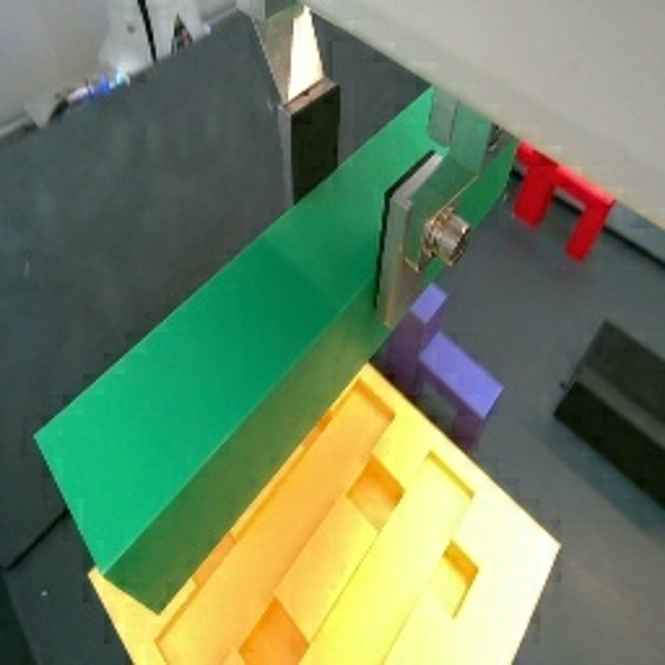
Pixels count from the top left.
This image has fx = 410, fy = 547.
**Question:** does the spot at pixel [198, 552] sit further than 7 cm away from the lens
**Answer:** Yes.

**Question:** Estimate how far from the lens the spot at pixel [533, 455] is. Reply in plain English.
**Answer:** Its depth is about 36.7 cm.

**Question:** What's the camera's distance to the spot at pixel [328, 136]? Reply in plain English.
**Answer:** 14.0 cm from the camera.

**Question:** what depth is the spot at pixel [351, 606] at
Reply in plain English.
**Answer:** Roughly 27.1 cm.

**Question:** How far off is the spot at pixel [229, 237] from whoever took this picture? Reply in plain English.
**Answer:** Roughly 41.8 cm from the viewpoint.

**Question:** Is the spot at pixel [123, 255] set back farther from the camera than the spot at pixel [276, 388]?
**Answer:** Yes.

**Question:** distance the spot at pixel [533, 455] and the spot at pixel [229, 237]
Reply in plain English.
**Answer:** 33.1 cm or so.

